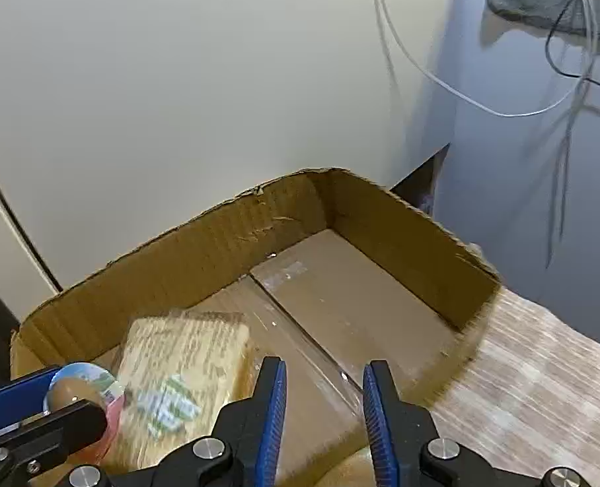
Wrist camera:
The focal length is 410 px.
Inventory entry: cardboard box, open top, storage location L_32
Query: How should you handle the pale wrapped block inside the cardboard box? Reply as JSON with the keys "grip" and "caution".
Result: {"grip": "close gently on its opposite sides", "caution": "avoid squeezing hard, as it may be soft and the wrapping could tear"}
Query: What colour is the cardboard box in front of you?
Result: Brown
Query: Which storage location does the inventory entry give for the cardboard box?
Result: L_32
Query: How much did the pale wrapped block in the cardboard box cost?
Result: Can't tell the price from the photo
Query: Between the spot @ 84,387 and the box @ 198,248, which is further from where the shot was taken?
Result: The box is more distant.
